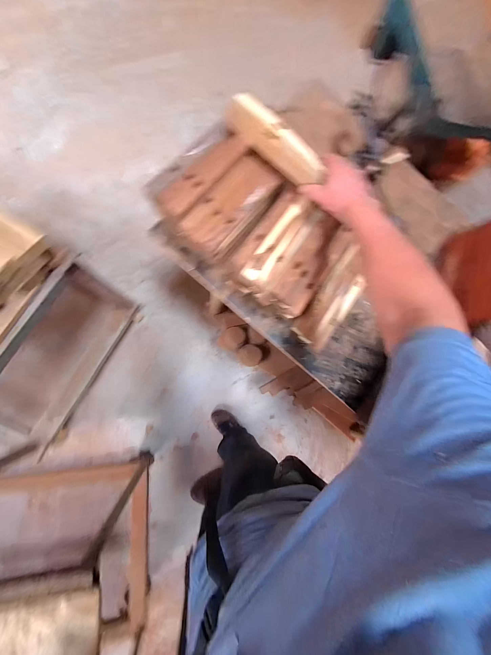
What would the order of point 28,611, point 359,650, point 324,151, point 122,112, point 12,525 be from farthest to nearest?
point 122,112 > point 12,525 > point 324,151 > point 28,611 > point 359,650

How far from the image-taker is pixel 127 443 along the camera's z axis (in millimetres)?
1126

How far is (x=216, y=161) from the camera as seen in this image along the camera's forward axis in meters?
0.45

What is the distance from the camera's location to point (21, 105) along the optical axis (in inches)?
53.77

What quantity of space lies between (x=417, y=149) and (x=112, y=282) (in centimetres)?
158.8

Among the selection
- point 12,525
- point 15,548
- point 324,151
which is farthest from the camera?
point 12,525

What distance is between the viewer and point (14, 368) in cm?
110.9

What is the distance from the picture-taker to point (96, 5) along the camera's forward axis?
4.473ft

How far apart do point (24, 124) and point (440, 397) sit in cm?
226.0

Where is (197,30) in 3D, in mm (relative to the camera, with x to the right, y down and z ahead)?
(-319, -1989, 1563)

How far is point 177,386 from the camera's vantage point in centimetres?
125.5

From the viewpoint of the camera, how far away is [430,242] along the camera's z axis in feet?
2.38

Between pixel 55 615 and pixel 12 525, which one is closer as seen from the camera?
pixel 55 615

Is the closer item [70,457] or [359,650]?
[359,650]

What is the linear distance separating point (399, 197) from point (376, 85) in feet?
2.07

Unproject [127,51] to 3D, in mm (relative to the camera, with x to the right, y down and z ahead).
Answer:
(-693, -1613, 1364)

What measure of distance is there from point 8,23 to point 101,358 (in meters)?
1.97

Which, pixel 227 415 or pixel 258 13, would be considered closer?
pixel 227 415

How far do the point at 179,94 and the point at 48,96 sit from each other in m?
0.77

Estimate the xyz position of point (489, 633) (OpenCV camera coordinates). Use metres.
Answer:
(0.132, 0.166, 0.126)

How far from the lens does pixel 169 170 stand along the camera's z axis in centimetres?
45.5

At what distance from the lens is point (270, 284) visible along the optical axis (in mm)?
473

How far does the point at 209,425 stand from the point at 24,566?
0.89 m
